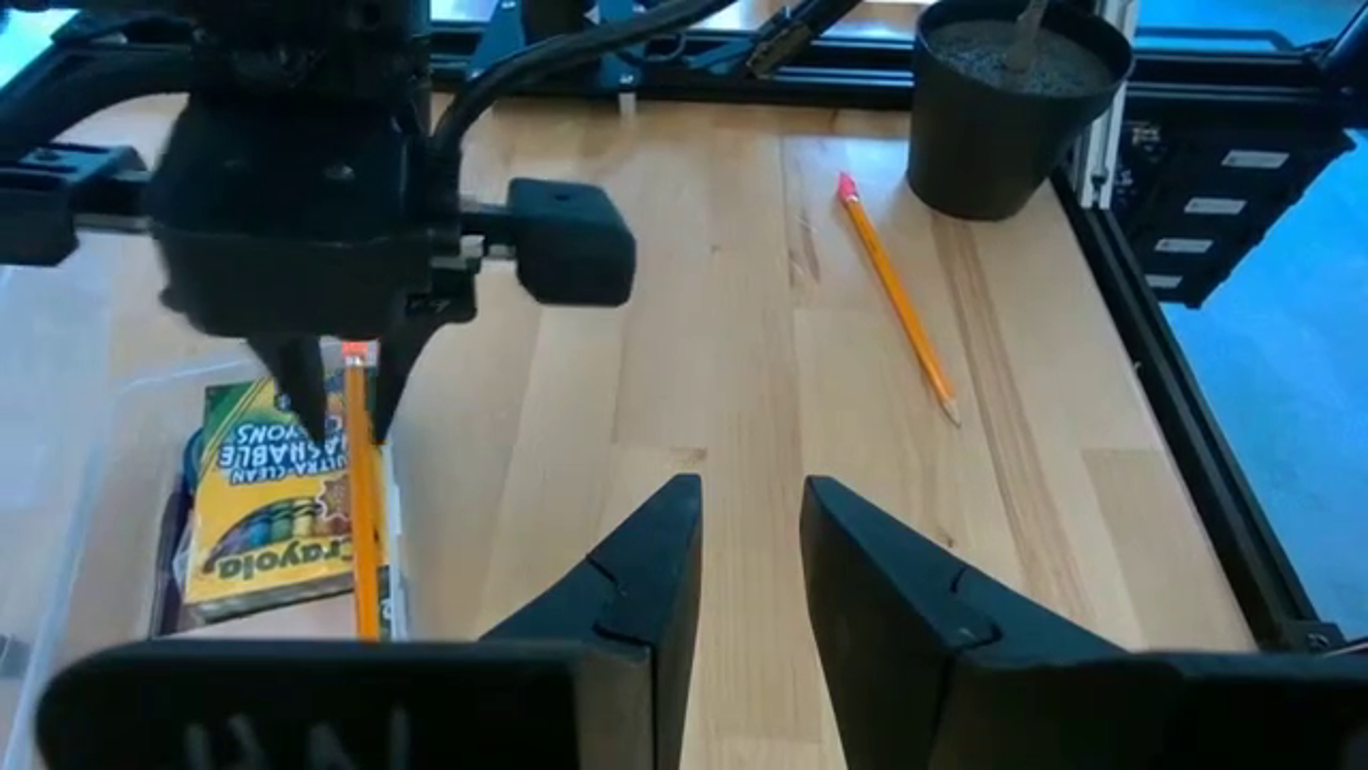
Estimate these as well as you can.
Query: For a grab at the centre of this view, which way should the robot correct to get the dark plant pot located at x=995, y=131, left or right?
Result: right
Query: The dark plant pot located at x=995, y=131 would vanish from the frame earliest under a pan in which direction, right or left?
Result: left
